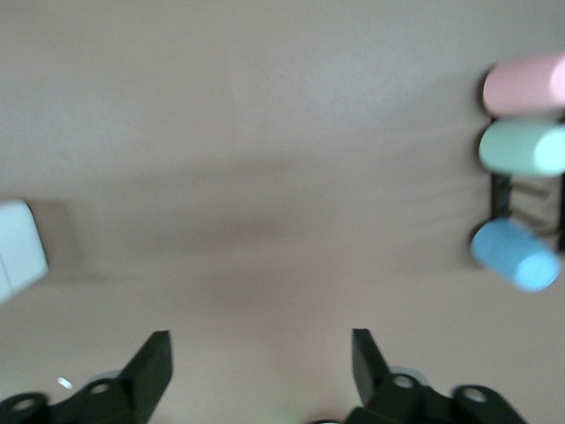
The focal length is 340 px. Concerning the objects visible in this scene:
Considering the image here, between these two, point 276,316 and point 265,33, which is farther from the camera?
point 276,316

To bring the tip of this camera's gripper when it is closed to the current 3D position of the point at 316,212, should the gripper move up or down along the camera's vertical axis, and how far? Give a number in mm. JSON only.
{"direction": "up", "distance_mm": 61}

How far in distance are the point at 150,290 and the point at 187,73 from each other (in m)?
0.392

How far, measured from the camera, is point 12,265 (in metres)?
0.548

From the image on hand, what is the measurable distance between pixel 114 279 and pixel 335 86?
1.713 feet

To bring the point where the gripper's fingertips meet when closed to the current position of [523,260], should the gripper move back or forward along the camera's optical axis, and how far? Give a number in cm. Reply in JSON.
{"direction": "forward", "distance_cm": 27.5}

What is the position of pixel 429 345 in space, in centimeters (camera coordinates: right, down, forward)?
(26.9, 24.6, 63.1)

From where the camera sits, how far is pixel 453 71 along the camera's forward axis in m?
0.500

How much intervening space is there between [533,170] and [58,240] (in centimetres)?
76.0

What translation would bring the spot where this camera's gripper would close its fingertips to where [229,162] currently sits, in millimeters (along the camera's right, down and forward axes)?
(-81, -143, 399)

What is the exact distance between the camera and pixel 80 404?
0.100 meters

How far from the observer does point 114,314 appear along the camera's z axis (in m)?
0.660

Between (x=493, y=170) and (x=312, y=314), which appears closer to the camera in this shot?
(x=493, y=170)

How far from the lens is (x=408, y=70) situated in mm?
504

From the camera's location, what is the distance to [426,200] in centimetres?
55.7

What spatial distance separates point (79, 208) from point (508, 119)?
0.713m

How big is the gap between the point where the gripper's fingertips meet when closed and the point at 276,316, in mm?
492

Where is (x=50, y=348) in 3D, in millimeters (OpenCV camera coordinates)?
(-480, 277, 694)

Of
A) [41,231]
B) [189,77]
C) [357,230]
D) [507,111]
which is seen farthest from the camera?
[41,231]

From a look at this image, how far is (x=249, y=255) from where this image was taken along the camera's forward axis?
60.7 cm

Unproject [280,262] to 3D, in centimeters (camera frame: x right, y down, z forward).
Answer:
(-0.8, 8.7, 60.7)

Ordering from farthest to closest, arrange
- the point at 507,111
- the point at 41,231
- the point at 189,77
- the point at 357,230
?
the point at 41,231, the point at 357,230, the point at 189,77, the point at 507,111

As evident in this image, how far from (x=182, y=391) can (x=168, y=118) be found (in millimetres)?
545

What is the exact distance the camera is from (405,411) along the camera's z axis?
0.093 metres

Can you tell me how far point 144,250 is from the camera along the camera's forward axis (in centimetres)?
61.8

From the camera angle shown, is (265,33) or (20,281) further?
(20,281)

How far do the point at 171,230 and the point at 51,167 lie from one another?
0.231m
